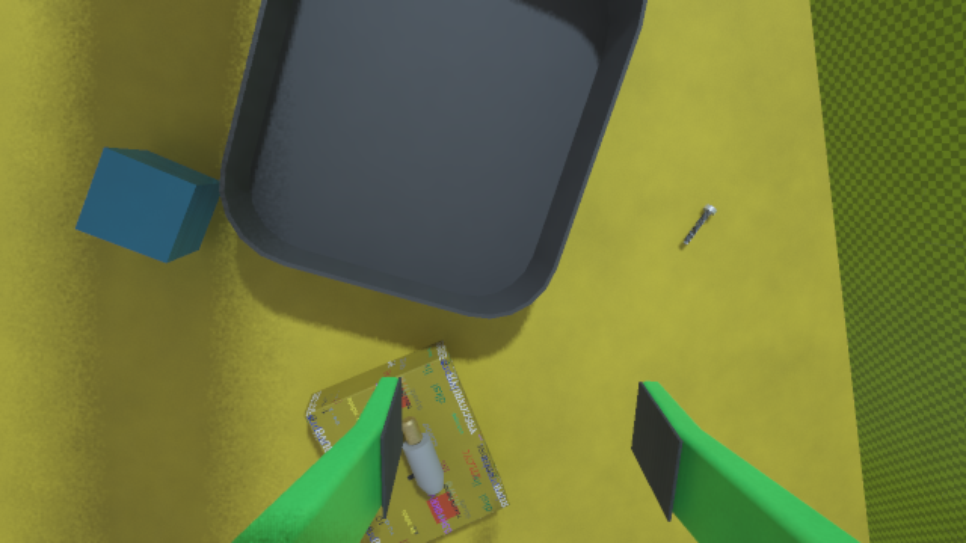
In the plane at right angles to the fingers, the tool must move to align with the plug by 41 mm to the left and 87 mm down.
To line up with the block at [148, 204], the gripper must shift left.
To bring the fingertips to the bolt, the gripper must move 125 mm to the right, 26 mm up and 172 mm forward.
